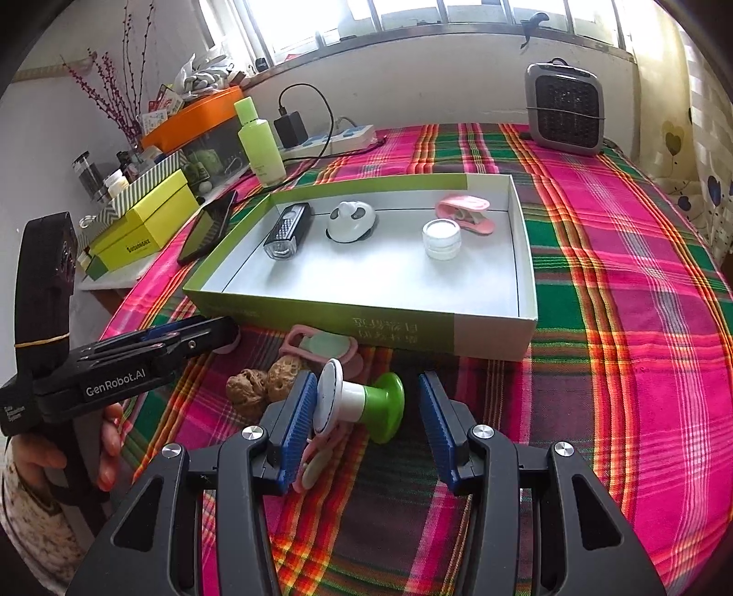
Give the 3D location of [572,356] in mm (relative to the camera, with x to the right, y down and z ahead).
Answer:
(111, 26, 119)

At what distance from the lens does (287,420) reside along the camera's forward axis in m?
0.085

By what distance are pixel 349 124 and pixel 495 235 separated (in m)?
0.535

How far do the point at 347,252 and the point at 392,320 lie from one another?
0.348 feet

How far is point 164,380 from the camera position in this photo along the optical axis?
0.354 ft

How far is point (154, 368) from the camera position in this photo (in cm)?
10.5

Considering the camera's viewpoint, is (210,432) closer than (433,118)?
Yes

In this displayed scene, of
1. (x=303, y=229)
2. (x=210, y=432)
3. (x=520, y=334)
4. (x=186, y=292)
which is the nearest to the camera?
(x=520, y=334)

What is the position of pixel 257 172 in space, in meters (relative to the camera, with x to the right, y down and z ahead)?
(-0.169, -0.213, 0.385)

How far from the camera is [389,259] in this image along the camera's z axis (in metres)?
0.205

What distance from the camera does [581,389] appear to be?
4.23 inches

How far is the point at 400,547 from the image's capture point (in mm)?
87

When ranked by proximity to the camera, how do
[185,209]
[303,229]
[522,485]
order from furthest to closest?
[185,209], [303,229], [522,485]

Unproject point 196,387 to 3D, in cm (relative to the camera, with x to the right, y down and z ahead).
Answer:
(-12.2, 5.8, 17.3)

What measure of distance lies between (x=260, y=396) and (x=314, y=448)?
40 millimetres

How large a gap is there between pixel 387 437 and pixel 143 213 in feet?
1.641

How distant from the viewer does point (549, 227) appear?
18.7cm

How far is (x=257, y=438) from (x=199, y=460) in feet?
0.069

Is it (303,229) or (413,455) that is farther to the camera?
(303,229)

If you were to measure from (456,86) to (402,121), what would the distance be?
150mm

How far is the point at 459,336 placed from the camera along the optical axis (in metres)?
0.126

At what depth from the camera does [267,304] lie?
0.161 meters
